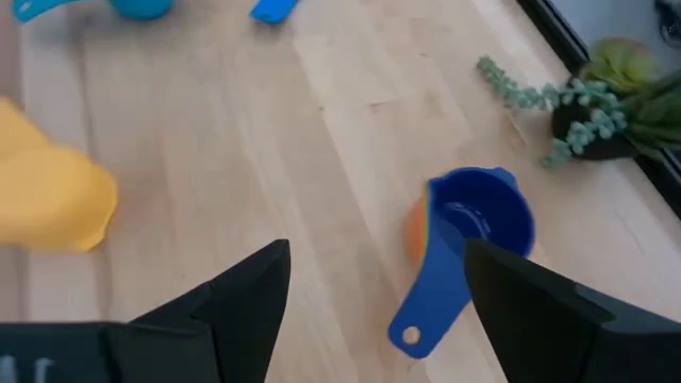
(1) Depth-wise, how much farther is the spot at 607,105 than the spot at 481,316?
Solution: About 18.0 centimeters
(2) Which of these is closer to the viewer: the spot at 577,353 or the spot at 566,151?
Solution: The spot at 577,353
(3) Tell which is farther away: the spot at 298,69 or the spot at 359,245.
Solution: The spot at 298,69
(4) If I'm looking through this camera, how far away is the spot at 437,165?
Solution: About 30.4 centimeters
